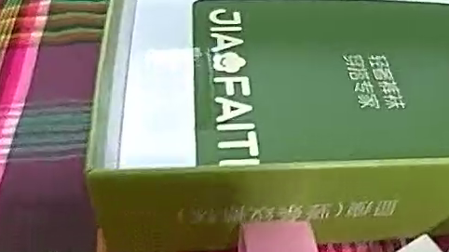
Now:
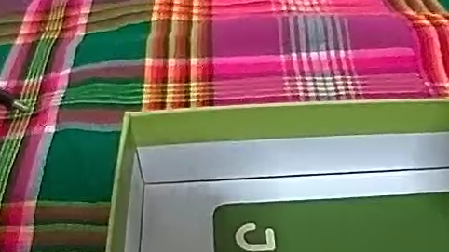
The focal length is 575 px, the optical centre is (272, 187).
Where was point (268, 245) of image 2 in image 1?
[235, 20]
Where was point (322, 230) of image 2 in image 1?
[281, 14]
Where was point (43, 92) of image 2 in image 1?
out of view
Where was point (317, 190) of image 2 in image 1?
out of view
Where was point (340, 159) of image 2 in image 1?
out of view
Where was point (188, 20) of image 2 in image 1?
out of view
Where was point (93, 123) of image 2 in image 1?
out of view
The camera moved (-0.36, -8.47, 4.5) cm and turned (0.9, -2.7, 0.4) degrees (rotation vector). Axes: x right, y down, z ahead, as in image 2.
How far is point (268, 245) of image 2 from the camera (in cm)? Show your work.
Match in image 1: (235, 20)
Lens distortion: too large to triangulate
Depth by eye ~ 18.9 cm
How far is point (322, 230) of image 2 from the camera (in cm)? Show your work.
Match in image 1: (281, 14)
Lens distortion: too large to triangulate
Depth by eye ~ 19.3 cm
